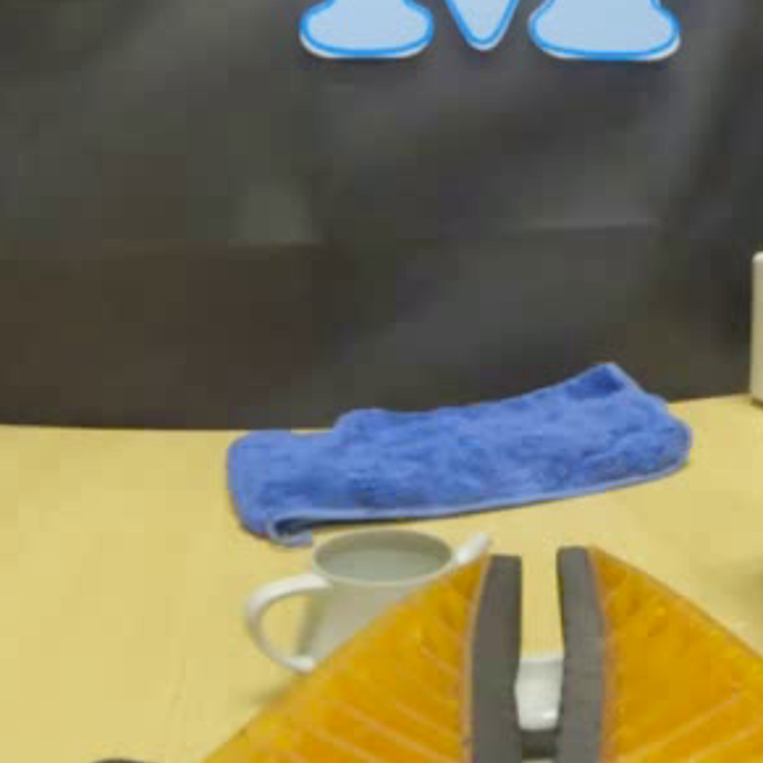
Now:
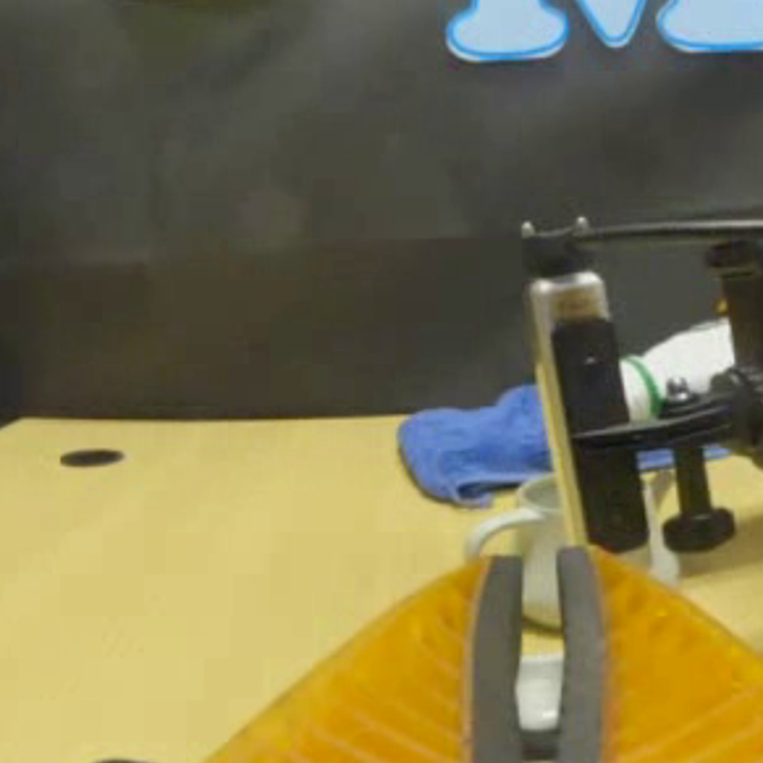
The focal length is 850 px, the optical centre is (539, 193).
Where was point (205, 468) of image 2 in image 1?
[27, 480]
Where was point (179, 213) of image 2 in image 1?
[10, 208]
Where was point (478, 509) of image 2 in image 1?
[295, 548]
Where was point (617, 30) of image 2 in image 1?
[485, 31]
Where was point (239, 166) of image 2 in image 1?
[74, 160]
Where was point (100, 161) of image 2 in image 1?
out of view
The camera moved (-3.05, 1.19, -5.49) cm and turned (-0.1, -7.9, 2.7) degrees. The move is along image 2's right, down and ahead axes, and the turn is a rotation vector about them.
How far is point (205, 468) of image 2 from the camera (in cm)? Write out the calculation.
Same point in image 1: (27, 480)
Lens distortion: too large to triangulate
Depth ≈ 61.8 cm
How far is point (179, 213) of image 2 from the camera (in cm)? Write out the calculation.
Same point in image 1: (10, 208)
Lens distortion: too large to triangulate
Depth ≈ 76.7 cm
